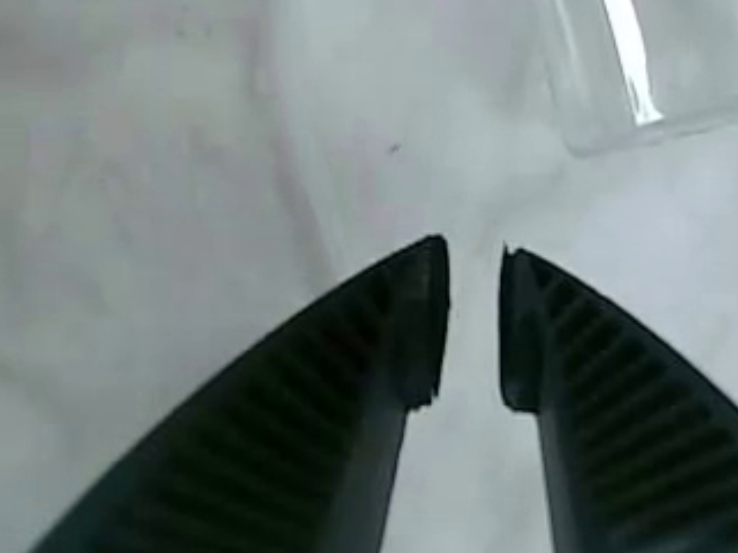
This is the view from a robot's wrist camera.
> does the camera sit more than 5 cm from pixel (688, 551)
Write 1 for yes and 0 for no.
1
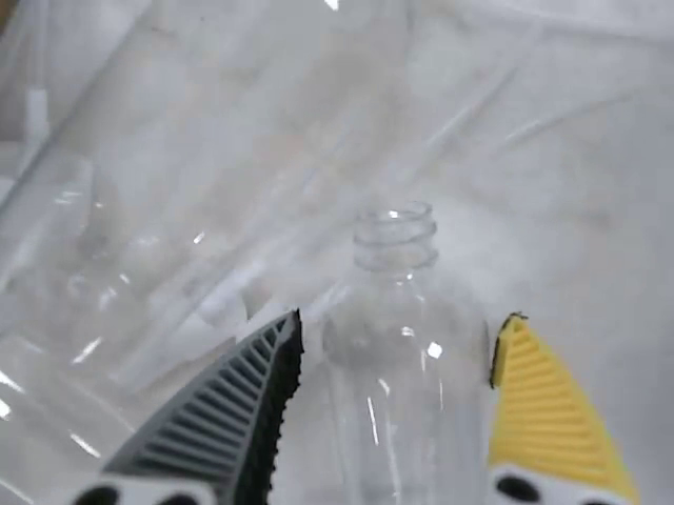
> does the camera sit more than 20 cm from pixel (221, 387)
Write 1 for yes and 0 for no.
0
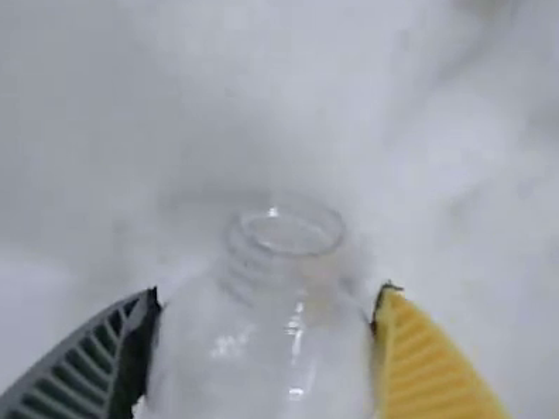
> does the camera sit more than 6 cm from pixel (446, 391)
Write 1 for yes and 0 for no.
1
